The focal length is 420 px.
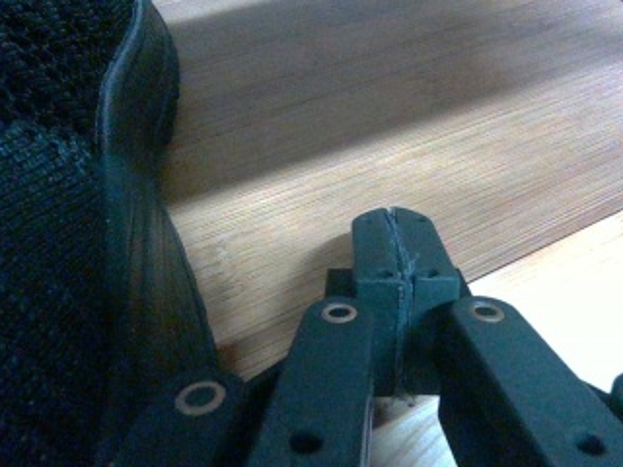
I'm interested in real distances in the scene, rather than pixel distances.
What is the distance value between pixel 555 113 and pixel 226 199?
0.383 feet

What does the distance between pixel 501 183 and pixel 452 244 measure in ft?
0.093

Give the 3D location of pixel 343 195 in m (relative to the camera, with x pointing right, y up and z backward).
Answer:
(0.010, 0.012, -0.130)

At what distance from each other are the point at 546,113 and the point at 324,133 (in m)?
0.079

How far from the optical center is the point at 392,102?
0.150m

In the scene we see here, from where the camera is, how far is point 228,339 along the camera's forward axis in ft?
0.353

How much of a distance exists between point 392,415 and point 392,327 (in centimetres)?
2.4

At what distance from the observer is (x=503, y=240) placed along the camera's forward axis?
0.385ft

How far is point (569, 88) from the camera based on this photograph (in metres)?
0.148

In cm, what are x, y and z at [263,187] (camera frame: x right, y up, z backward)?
(-1.5, 1.4, -13.4)

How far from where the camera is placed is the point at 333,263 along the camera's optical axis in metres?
0.118

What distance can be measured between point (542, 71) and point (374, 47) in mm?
65

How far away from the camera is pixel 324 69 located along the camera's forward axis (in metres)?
0.162

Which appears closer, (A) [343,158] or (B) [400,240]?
(B) [400,240]

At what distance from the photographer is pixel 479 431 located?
5.8 centimetres

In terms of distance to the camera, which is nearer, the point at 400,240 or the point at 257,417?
the point at 257,417

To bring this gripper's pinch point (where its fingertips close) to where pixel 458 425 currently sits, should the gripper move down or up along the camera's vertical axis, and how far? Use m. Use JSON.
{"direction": "down", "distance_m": 0.024}

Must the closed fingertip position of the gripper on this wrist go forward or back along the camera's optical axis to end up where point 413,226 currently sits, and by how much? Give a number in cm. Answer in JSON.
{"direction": "back", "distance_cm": 2.2}

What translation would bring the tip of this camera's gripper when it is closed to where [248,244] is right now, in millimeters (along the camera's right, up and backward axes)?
(-37, 5, -11)

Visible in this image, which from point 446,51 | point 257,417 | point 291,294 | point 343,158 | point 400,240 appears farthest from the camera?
point 446,51

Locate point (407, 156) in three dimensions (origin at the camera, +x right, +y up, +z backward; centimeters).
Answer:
(3.2, 2.5, -13.6)

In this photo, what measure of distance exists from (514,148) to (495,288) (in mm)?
53

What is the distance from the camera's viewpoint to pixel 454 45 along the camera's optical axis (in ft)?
0.541

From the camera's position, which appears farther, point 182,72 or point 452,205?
point 182,72

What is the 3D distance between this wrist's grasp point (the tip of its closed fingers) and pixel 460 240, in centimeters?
2.5

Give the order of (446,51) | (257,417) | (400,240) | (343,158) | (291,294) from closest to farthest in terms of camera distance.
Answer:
1. (257,417)
2. (400,240)
3. (291,294)
4. (343,158)
5. (446,51)

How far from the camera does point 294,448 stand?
1.95 inches
